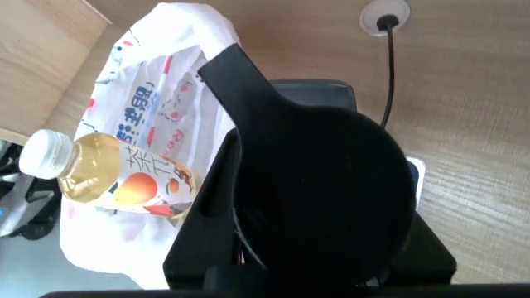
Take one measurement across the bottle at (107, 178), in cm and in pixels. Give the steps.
Physical size ≈ 6.8 cm
Endpoints: (102, 206), (115, 137)
Apparent size = sqrt((115 - 102)^2 + (206 - 137)^2) = 70 px
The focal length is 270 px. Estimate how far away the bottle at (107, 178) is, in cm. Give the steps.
Distance from the camera = focal length * physical size / apparent size = 270 * 6.8 / 70 = 26.2 cm
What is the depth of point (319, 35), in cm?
38.0
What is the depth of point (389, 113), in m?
0.297
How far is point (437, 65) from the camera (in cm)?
29.8
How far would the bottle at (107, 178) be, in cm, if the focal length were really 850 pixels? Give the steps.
Distance from the camera = focal length * physical size / apparent size = 850 * 6.8 / 70 = 82.6 cm
